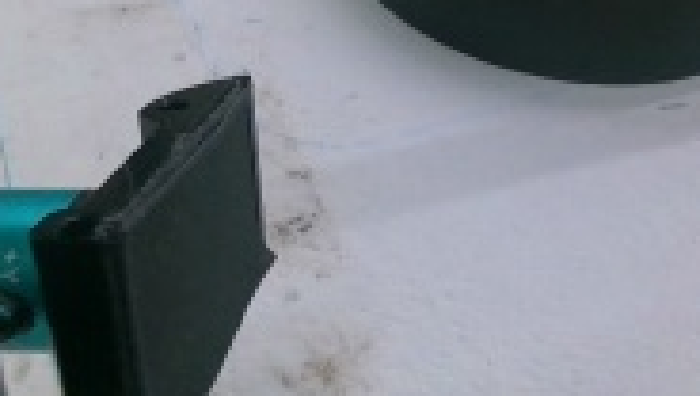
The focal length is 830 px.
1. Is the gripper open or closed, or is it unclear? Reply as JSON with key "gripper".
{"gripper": "unclear"}
2. How much distance separates the camera from pixel [20, 9]? I need it in m.
0.25 m
3. I wonder if pixel [119, 89] is further away from the camera than pixel [325, 253]. Answer yes or no.
yes
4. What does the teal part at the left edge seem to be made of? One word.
Metal
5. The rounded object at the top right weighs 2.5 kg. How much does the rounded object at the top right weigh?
It weighs 2.5 kg.
6. In this picture, how far from the camera is the spot at [557, 24]? I need it in m.
0.22 m
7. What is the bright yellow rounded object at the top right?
The rounded object at the top right is dark, nearly black, not bright yellow, and too little of it shows to say what it is.
8. Looking at this photo, would you say pixel [698, 9] is nearer to the camera than pixel [431, 325]? Answer yes or no.
no
